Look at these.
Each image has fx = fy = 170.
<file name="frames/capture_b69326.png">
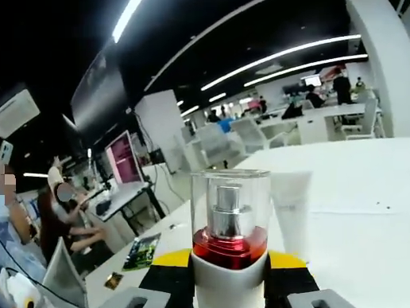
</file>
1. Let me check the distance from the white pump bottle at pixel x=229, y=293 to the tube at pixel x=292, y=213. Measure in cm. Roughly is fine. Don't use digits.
Fourteen centimetres
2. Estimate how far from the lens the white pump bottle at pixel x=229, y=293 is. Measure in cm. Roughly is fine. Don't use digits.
Seven centimetres
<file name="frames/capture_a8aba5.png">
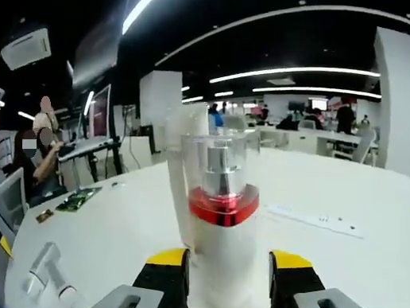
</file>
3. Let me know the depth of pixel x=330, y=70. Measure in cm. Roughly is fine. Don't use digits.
Three hundred eleven centimetres
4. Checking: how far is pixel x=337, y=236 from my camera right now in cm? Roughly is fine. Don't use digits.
Eighteen centimetres
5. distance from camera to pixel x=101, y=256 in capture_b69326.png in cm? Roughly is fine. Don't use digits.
One hundred thirteen centimetres
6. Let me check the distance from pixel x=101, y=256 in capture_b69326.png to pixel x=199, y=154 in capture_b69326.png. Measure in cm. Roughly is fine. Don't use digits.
Two hundred eighty centimetres
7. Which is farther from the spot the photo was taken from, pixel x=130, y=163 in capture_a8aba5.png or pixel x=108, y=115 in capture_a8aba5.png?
Pixel x=130, y=163 in capture_a8aba5.png
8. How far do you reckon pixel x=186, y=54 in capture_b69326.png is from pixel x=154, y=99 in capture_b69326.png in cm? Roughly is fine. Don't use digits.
One hundred seventy-six centimetres
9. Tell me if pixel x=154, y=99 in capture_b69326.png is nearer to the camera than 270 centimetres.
No
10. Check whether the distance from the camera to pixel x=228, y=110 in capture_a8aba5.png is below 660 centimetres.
Yes
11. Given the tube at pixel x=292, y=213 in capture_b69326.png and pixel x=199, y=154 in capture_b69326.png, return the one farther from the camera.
Pixel x=199, y=154 in capture_b69326.png
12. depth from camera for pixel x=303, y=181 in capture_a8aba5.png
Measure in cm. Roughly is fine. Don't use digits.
Forty-one centimetres
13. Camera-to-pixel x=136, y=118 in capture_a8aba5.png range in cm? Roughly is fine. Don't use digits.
Four hundred eighty-four centimetres
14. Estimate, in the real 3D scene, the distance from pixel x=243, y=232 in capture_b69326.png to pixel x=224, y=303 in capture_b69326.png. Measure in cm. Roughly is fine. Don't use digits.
Five centimetres
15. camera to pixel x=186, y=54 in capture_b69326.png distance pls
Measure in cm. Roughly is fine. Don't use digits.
Three hundred thirty-two centimetres
